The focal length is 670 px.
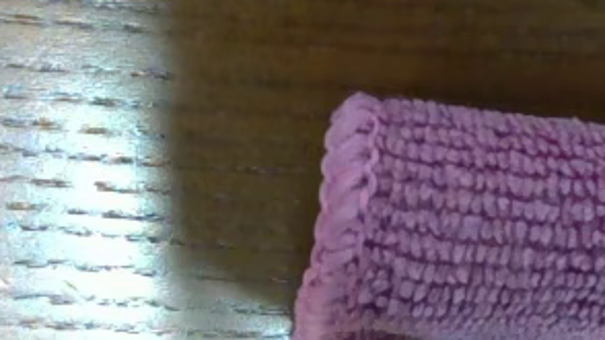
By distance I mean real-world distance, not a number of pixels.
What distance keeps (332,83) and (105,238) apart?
35mm

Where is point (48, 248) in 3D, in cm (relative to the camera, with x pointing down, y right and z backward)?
(1.0, -3.1, -9.2)

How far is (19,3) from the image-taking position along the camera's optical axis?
0.079m

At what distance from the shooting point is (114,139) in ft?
0.280

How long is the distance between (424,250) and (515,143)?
0.050 ft

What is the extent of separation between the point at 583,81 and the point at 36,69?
65 millimetres

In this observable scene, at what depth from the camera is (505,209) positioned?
0.068m

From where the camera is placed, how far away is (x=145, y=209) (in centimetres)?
8.9

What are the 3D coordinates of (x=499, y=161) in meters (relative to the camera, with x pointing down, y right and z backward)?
(-0.001, 0.021, -0.069)

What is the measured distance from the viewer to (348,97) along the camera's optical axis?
7.7 centimetres

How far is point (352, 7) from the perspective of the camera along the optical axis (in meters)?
0.077

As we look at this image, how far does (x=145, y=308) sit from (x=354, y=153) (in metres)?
0.040

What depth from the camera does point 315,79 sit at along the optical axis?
3.19 inches

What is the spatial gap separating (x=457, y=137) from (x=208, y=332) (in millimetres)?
46

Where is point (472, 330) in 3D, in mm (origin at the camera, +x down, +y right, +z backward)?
(19, 20, -76)

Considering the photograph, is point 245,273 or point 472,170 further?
point 245,273

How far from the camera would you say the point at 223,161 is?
8.6 cm

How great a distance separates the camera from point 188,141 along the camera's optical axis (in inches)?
3.35

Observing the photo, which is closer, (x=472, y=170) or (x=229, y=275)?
(x=472, y=170)
